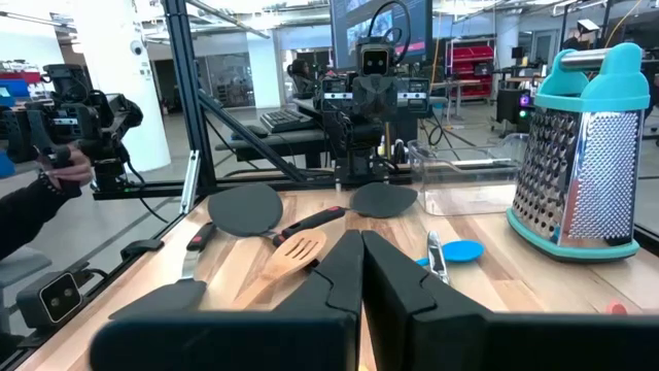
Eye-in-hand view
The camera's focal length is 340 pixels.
Query: Which direction, left or right, aligns the end effector with the grater near column 570, row 212?
Result: The answer is right.
Query: How far ahead, along the approach direction, is the grater near column 570, row 212 from the gripper fingers (mm)? Roughly is fine.
Result: 275 mm.
